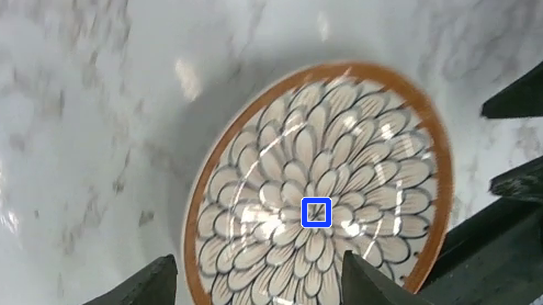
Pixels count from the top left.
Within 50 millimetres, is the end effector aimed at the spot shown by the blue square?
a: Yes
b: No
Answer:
b
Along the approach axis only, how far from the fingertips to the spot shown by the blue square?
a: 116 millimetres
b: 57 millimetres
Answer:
a
